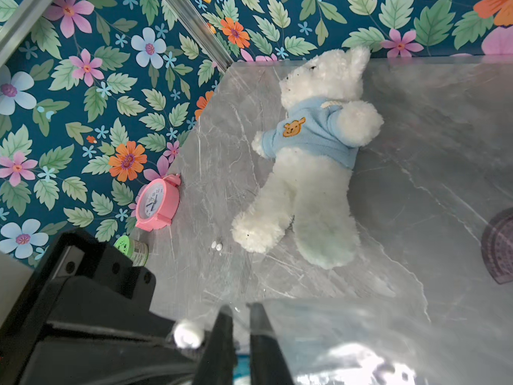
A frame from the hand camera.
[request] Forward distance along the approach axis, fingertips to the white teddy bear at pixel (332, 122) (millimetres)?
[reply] roughly 250 mm
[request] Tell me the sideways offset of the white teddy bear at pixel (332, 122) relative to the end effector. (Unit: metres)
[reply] right: 0.120 m
